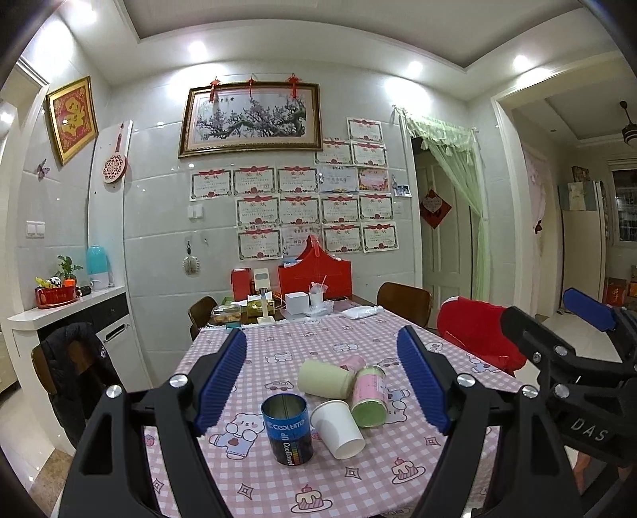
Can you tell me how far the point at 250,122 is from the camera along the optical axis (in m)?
1.39

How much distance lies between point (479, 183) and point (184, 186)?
8.107 ft

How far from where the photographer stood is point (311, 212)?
1.56 m

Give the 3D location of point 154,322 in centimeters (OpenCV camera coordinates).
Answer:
(-111.0, 37.6, 134.5)

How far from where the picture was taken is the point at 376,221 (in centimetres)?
168.3

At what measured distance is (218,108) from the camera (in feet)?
4.34

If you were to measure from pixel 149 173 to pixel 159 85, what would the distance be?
764 millimetres

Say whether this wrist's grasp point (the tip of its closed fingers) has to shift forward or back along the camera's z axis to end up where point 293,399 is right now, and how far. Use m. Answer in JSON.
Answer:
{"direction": "forward", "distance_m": 0.199}

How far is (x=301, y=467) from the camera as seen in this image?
28.5 cm

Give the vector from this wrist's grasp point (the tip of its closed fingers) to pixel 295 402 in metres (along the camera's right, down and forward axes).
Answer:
(-0.036, 0.167, 0.195)

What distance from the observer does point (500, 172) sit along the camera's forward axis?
1.75 m

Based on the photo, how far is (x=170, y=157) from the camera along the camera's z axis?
4.236 ft

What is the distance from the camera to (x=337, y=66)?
151.7 cm

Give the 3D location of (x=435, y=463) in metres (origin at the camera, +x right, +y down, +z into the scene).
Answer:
(0.176, 0.300, 0.254)

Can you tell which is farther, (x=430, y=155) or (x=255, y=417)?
(x=430, y=155)

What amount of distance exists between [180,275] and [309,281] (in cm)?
82.5

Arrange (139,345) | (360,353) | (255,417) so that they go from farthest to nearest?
(139,345) → (360,353) → (255,417)

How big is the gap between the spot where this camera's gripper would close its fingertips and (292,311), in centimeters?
105.8

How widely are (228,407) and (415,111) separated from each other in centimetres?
233.4

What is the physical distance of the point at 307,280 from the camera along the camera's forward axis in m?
1.37

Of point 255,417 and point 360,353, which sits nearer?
point 255,417

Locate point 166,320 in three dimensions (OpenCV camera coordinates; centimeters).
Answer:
(-101.6, 35.2, 136.8)

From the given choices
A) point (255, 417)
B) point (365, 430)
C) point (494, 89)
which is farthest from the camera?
point (494, 89)

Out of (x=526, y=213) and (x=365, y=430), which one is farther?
(x=526, y=213)

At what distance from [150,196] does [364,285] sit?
159.0 cm

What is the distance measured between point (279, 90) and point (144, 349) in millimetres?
2059

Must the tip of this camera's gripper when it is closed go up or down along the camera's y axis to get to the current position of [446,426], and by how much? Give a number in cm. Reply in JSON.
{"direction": "down", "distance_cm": 1.8}
